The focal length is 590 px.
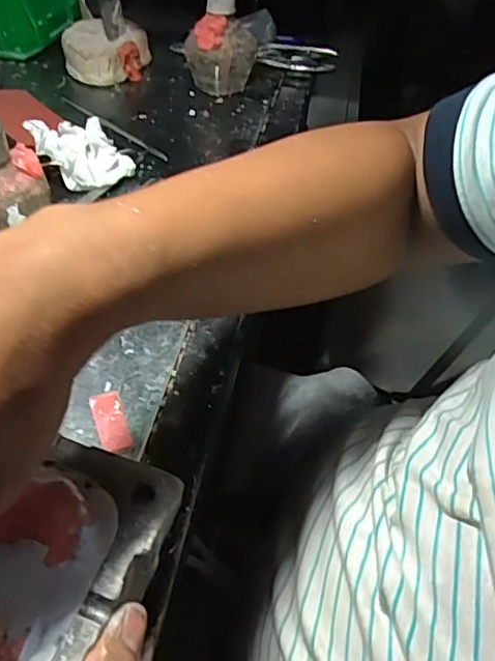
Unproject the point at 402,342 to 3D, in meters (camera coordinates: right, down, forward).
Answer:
(0.352, 0.026, 1.370)

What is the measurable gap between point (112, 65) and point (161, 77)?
0.186 feet

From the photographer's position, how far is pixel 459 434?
327 mm

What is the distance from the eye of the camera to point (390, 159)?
0.32 meters

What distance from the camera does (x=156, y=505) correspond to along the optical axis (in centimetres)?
26.6

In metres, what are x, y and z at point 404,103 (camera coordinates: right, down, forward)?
(0.428, -0.623, 1.612)

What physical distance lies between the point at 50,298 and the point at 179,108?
0.45 metres

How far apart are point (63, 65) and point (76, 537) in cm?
55.8

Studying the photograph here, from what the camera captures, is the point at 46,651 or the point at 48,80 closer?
the point at 46,651

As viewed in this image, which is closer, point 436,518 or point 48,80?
point 436,518

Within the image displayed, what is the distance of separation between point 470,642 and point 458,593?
19 millimetres

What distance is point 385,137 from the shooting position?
330 millimetres

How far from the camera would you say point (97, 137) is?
47.8 cm

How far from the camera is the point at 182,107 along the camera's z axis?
1.937 feet

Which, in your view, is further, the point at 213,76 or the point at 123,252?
the point at 213,76

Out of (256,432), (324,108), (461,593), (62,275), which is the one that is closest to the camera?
(62,275)

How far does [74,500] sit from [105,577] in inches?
1.41

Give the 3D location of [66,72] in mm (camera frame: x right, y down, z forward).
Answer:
(-200, -285, 626)

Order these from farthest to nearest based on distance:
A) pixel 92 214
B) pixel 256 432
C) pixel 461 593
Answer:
pixel 256 432 → pixel 461 593 → pixel 92 214

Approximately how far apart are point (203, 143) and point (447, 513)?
15.57 inches

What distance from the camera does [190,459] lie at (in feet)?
1.09

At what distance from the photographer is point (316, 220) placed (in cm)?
28.1

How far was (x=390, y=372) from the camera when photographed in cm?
140.6
